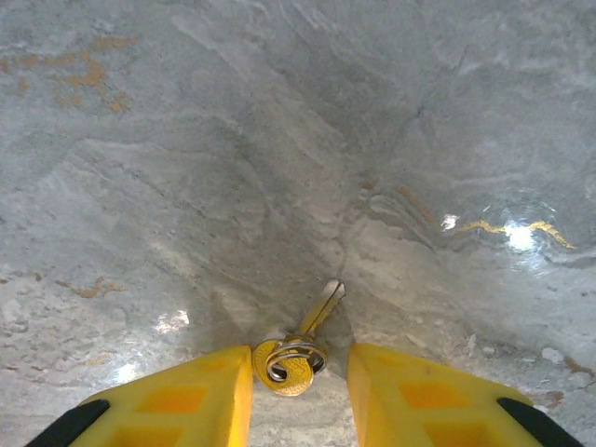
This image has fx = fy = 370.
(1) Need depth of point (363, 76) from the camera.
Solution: 70 millimeters, roughly.
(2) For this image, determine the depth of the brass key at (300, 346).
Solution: Approximately 87 millimeters.
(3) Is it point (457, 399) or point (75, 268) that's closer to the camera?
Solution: It's point (457, 399).
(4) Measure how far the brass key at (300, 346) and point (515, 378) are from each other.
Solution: About 57 millimeters.
